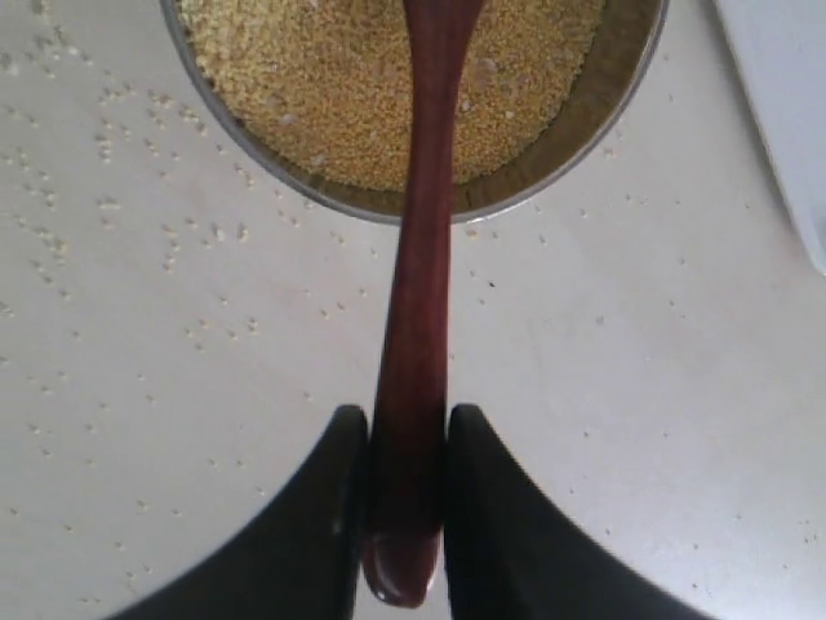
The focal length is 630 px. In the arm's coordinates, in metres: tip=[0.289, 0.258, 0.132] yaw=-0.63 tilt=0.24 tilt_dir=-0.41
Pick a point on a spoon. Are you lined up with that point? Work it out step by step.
Spoon: at (400, 554)
Where the gripper would land: (408, 452)
Error right in the image ~ -0.005 m
Error up in the image ~ -0.006 m
Image right, in the arm's axes = (cos(yaw), sin(yaw)) = (cos(-0.63), sin(-0.63)) = (0.808, -0.589)
Image up, in the arm's axes = (-sin(yaw), cos(yaw)) = (0.589, 0.808)
Move = error right * image right + error up * image up = -0.005 * (0.808, -0.589) + (-0.006) * (0.589, 0.808) = (-0.008, -0.002) m
Goal = tip + move = (0.289, 0.258) + (-0.008, -0.002) = (0.281, 0.256) m
Distance to move = sqrt((-0.008)**2 + (-0.002)**2) = 0.008 m
Lined up (within 0.02 m)? 0.008 < 0.02, so yes
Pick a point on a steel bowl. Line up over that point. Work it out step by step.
Steel bowl: at (626, 38)
Where the gripper would land: (408, 452)
Error right in the image ~ 0.086 m
Error up in the image ~ 0.080 m
Image right, in the arm's axes = (cos(yaw), sin(yaw)) = (cos(-0.63), sin(-0.63)) = (0.808, -0.589)
Image up, in the arm's axes = (-sin(yaw), cos(yaw)) = (0.589, 0.808)
Move = error right * image right + error up * image up = 0.086 * (0.808, -0.589) + 0.080 * (0.589, 0.808) = (0.117, 0.014) m
Goal = tip + move = (0.289, 0.258) + (0.117, 0.014) = (0.406, 0.272) m
Distance to move = sqrt(0.117**2 + 0.014**2) = 0.118 m
Already lined up (within 0.02 m)? 0.118 >= 0.02, so no
